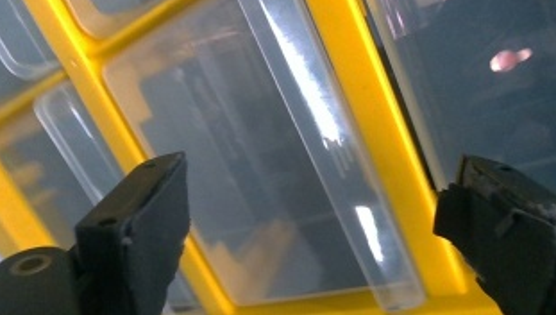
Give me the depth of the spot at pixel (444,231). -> 9.2cm
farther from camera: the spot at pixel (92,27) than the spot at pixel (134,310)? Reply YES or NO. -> YES
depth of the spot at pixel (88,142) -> 15.4cm
